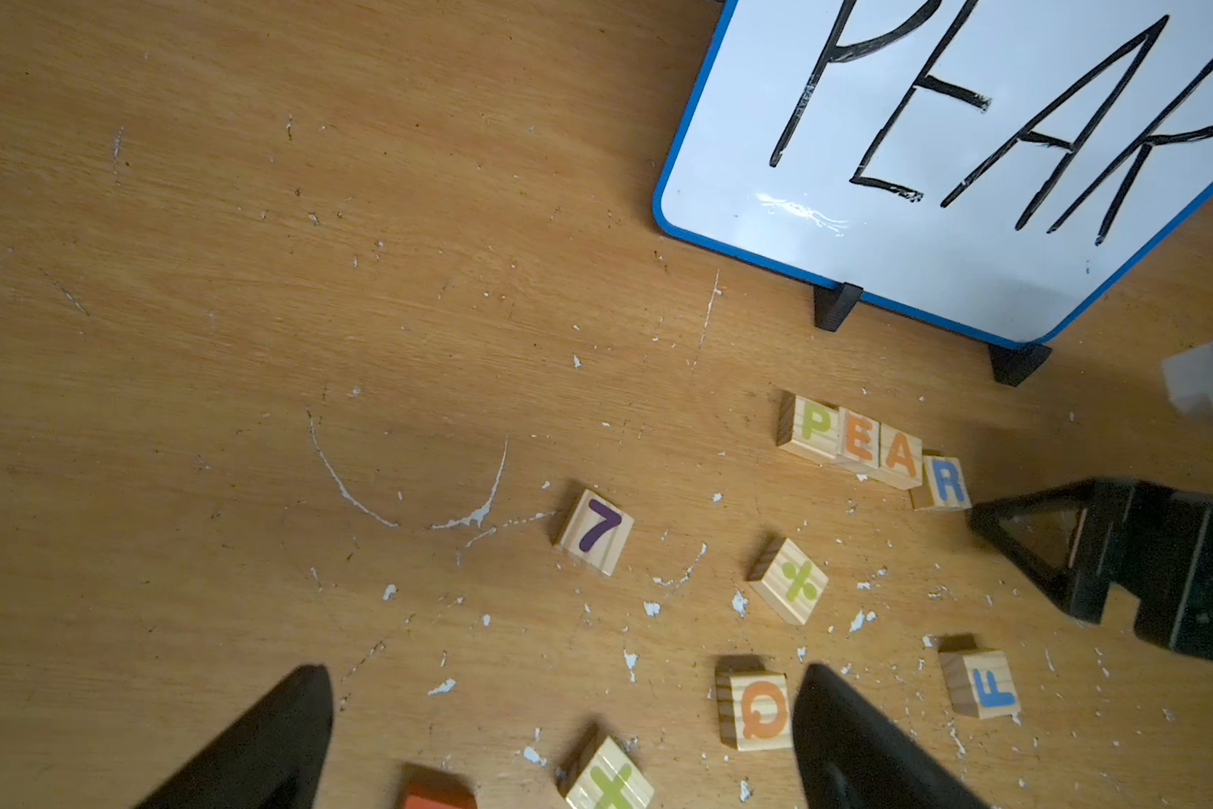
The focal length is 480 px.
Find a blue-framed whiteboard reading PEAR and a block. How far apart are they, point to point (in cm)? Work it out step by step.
Blue-framed whiteboard reading PEAR: at (953, 146), depth ≈ 26.8 cm
Block: at (786, 580), depth ≈ 25.5 cm
Offset in the image plane ≈ 24.3 cm
Depth offset = 26.8 − 25.5 = 1.3 cm
Total distance = √(offset in the image plane² + depth offset²) = √(24.3² + 1.3²) = 24.3 cm
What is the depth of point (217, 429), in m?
0.224
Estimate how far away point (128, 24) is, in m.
0.283
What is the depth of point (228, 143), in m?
0.272
